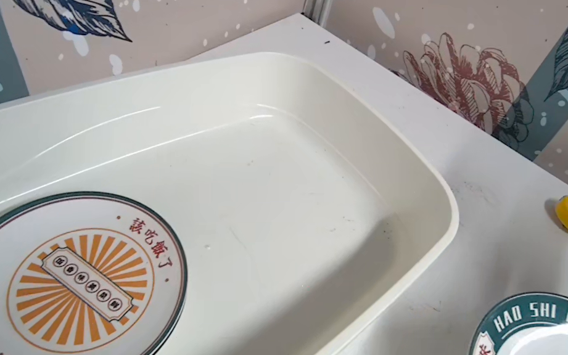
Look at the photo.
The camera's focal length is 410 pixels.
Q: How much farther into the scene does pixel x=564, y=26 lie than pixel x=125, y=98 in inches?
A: Roughly 6.5 inches farther from the camera.
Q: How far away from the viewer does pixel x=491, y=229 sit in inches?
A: Maybe 21.6 inches.
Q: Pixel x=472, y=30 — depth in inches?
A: I'd say 27.7 inches.
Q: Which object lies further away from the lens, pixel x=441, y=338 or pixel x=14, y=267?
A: Farther: pixel x=441, y=338
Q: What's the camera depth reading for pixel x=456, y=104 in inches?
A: Maybe 30.9 inches.
